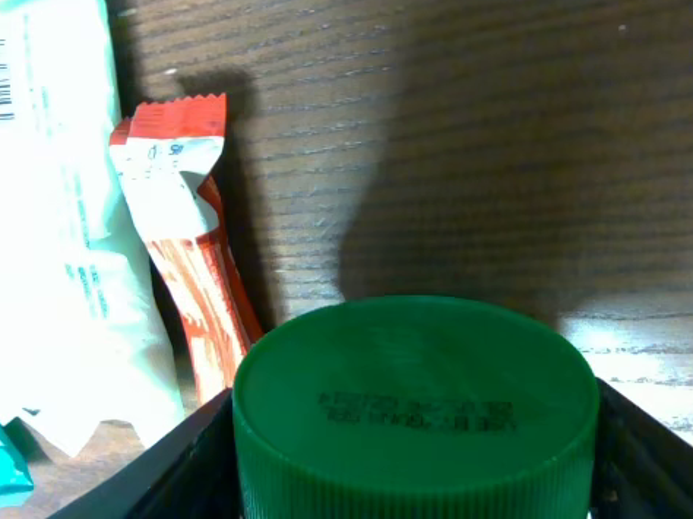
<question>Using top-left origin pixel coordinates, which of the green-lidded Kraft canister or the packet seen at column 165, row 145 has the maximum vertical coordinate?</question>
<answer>the green-lidded Kraft canister</answer>
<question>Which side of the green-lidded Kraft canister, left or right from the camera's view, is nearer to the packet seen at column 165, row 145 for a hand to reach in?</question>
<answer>left</answer>
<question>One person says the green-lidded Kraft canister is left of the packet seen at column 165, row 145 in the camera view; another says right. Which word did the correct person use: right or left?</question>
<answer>right</answer>
